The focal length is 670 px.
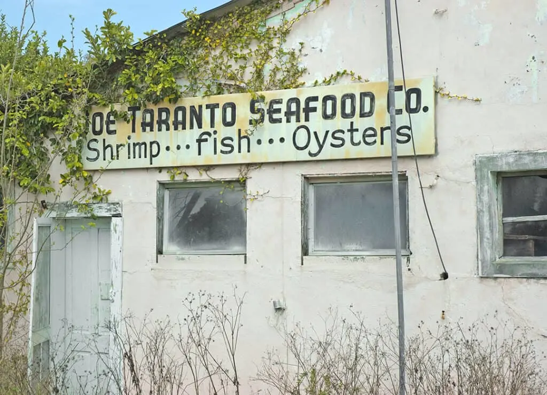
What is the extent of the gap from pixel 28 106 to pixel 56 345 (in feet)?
8.52

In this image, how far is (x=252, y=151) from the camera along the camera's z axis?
21.3 feet

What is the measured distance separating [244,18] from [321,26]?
31.7 inches

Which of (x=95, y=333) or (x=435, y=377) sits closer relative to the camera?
(x=435, y=377)

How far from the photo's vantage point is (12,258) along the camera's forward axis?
24.4ft

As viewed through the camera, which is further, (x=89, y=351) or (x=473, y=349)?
(x=89, y=351)

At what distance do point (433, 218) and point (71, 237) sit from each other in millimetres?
3961

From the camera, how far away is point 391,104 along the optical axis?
580 cm

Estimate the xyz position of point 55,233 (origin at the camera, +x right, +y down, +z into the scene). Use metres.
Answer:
(-2.39, 0.40, 7.40)

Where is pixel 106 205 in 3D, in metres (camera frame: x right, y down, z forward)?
(-1.74, 0.08, 7.04)

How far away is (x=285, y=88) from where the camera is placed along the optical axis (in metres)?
6.45

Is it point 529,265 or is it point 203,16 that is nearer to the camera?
point 529,265

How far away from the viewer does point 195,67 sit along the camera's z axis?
6812mm

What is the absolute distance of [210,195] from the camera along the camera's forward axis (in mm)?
6820

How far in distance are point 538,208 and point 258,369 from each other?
2.90 m

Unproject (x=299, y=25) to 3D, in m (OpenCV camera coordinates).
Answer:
(0.25, -1.66, 6.48)

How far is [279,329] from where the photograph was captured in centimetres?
631

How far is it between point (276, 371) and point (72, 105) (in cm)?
344

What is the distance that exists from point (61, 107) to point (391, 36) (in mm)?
3535

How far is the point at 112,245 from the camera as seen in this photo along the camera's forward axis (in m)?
7.00

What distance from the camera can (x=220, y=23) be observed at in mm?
6777
